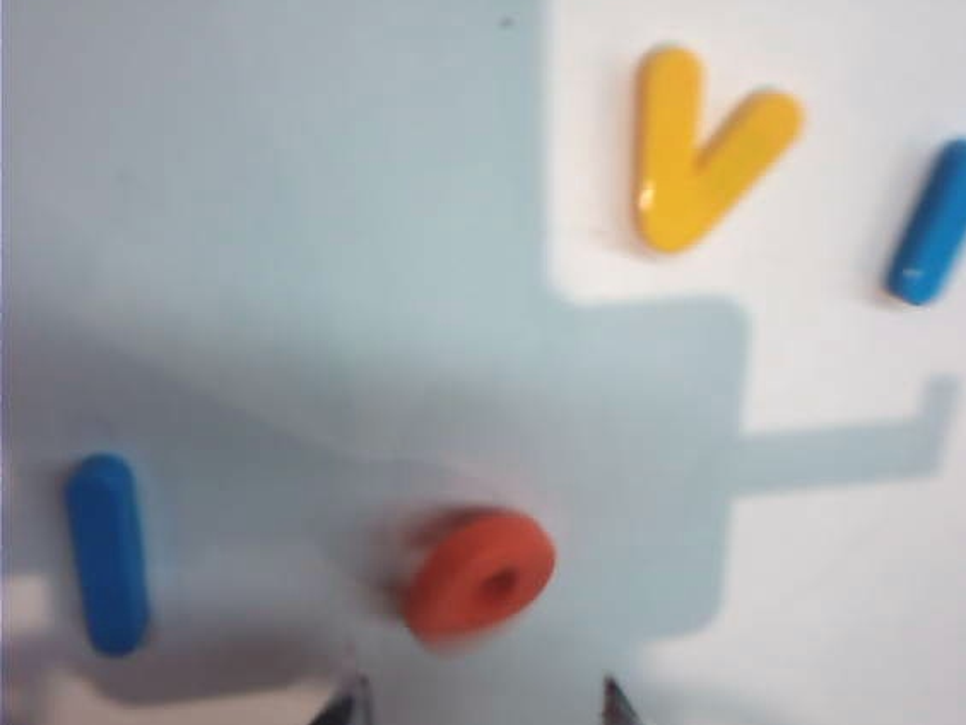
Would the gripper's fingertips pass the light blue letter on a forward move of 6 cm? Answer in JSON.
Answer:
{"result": true}
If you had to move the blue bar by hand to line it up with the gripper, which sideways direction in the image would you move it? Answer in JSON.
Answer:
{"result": "right"}
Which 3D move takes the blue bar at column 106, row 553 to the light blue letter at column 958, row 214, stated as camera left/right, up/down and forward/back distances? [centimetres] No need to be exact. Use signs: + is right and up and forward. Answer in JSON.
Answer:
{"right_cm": 12, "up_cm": 5, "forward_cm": 0}
